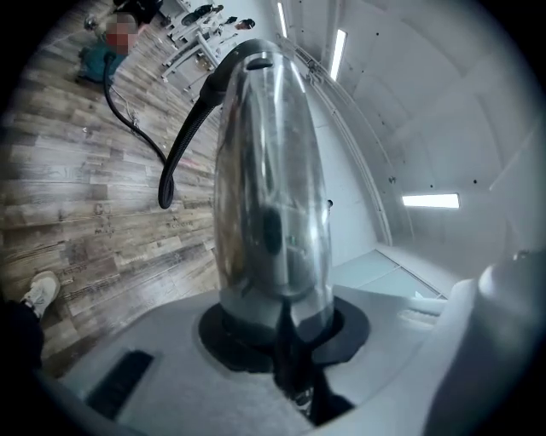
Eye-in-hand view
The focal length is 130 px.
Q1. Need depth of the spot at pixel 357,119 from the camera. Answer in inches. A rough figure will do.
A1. Measured from the camera, the spot at pixel 357,119 is 100 inches away.

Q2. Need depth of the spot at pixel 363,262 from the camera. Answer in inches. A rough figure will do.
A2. Measured from the camera, the spot at pixel 363,262 is 108 inches away.

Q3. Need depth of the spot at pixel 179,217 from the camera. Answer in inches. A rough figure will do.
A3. Measured from the camera, the spot at pixel 179,217 is 35 inches away.

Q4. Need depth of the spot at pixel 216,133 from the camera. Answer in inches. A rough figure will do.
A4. Measured from the camera, the spot at pixel 216,133 is 83 inches away.

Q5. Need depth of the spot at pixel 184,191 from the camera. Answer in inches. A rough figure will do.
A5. Measured from the camera, the spot at pixel 184,191 is 41 inches away.

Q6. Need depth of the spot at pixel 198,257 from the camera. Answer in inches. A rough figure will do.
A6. Measured from the camera, the spot at pixel 198,257 is 36 inches away.

